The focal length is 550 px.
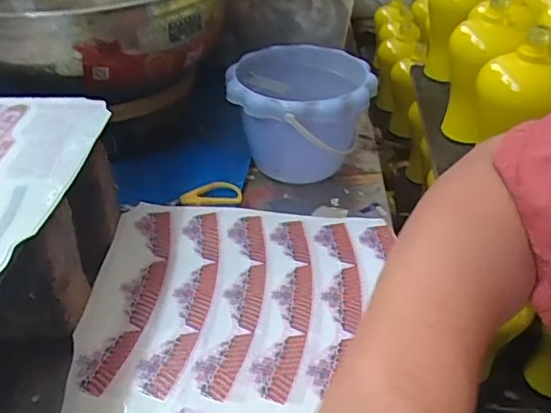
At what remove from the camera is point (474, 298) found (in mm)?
278

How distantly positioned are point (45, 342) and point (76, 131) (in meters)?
0.169

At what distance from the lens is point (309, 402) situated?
39.5cm

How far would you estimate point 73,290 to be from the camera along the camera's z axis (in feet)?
1.390

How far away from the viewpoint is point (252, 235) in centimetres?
54.2

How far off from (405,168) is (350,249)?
0.764 metres

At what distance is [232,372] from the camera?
0.416 meters

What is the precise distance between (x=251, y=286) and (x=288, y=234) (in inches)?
3.19

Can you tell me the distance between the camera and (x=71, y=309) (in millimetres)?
423

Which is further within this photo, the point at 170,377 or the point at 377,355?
the point at 170,377

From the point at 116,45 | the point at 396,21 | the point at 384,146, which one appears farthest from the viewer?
the point at 396,21

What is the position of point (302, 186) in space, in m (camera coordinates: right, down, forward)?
(0.030, -0.022, 0.616)

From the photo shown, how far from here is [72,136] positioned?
430mm

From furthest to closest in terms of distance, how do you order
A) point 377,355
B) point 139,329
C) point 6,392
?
point 139,329 → point 6,392 → point 377,355

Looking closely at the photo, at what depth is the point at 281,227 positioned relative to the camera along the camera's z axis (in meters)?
0.555

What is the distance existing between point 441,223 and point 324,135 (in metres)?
0.242

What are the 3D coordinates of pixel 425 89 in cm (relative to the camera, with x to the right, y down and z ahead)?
(27.1, -21.2, 99.4)

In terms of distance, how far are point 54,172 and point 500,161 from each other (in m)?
0.300

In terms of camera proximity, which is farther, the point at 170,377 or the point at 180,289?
the point at 180,289

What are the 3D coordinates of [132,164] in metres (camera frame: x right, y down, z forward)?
(-0.166, -0.049, 0.638)

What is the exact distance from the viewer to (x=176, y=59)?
563 mm

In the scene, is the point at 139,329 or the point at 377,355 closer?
the point at 377,355

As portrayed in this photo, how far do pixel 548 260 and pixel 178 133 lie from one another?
0.460m
